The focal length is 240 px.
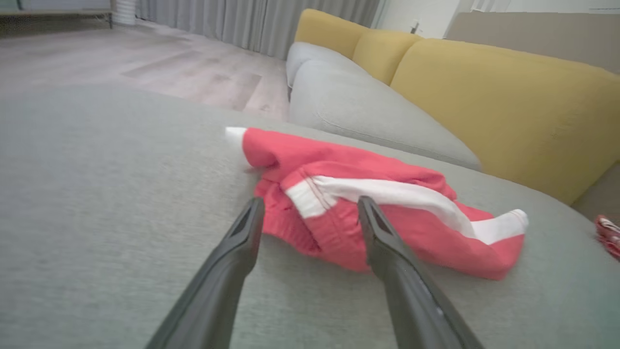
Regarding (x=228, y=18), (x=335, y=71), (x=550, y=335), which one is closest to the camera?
(x=550, y=335)

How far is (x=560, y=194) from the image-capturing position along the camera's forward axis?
695mm

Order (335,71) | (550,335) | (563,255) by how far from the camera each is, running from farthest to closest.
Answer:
(335,71) > (563,255) > (550,335)

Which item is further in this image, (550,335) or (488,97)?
(488,97)

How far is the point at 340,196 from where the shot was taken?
0.465ft

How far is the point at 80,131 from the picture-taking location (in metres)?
0.23

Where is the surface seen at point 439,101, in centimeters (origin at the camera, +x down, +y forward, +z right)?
(-37.3, 104.4, 57.8)

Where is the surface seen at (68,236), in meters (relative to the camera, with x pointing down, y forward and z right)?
(0.032, 0.139, -0.149)

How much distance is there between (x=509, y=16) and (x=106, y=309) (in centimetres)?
176.4

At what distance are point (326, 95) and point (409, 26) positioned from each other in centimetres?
199.0

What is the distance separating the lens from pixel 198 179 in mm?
210

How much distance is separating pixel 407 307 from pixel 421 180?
143 millimetres

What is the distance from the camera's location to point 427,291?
64 mm

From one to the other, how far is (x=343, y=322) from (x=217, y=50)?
3.08 m

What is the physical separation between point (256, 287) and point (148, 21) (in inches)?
160.92

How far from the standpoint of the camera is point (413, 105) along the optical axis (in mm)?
1007

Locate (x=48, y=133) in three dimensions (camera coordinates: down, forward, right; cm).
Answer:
(-4.9, 21.1, -24.7)

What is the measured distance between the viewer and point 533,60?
71.0cm

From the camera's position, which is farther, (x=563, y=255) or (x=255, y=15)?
(x=255, y=15)

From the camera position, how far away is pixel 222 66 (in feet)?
6.83

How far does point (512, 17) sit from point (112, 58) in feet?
7.64

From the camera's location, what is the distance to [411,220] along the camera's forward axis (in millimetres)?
155

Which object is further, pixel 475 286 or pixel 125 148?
pixel 125 148
